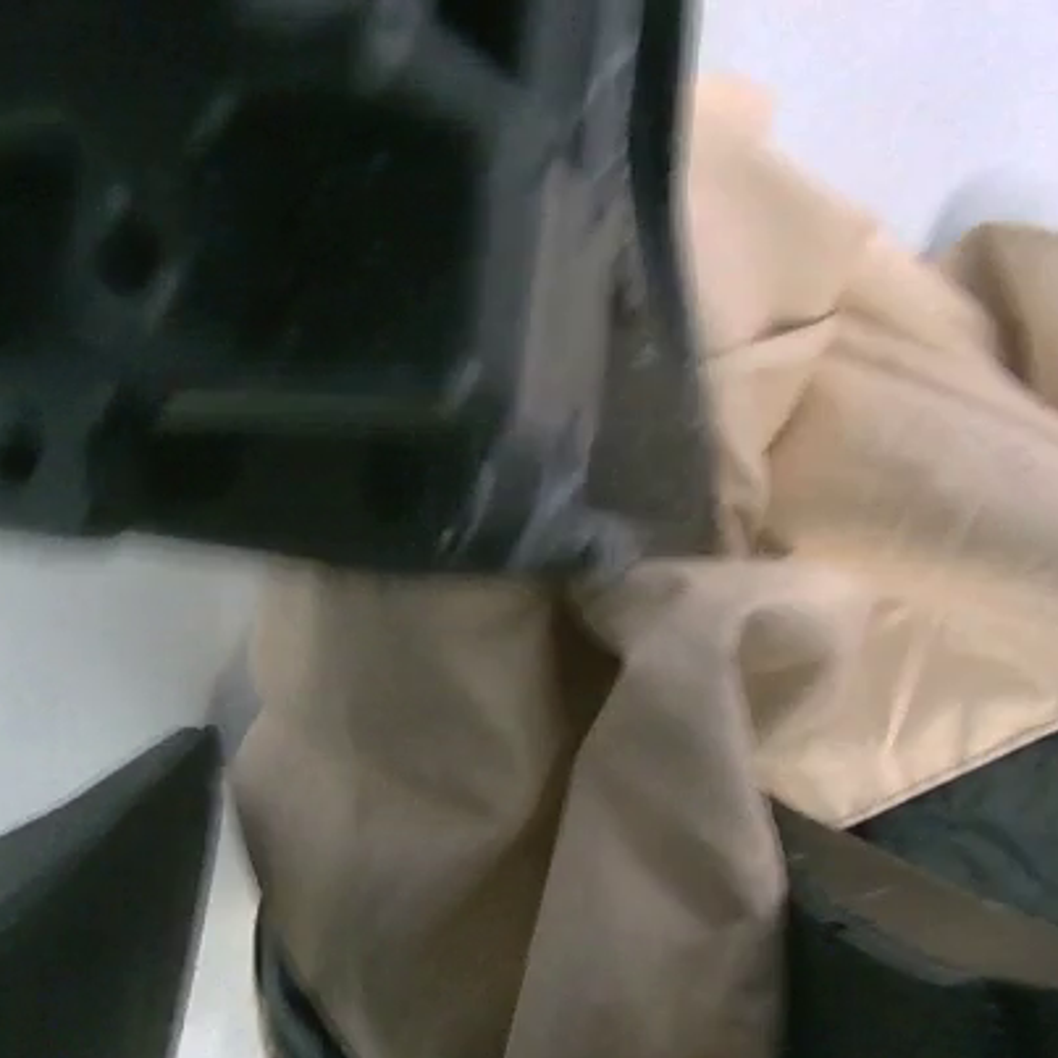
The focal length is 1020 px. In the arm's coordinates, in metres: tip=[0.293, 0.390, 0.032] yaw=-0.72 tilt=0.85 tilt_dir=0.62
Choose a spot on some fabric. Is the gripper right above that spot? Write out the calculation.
Fabric: at (1001, 484)
Where the gripper would land: (413, 749)
Error right in the picture ≈ 0.088 m
Error up in the picture ≈ 0.039 m
Picture right, in the arm's axes = (cos(yaw), sin(yaw)) = (cos(-0.72), sin(-0.72)) = (0.752, -0.659)
Picture up, in the arm's axes = (-sin(yaw), cos(yaw)) = (0.659, 0.752)
Move = error right * picture right + error up * picture up = 0.088 * (0.752, -0.659) + 0.039 * (0.659, 0.752) = (0.092, -0.029) m
Goal = tip + move = (0.293, 0.390) + (0.092, -0.029) = (0.385, 0.361) m
Distance to move = sqrt(0.092^2 + (-0.029)^2) = 0.096 m
Lined up (within 0.02 m)? 0.096 >= 0.02, so no
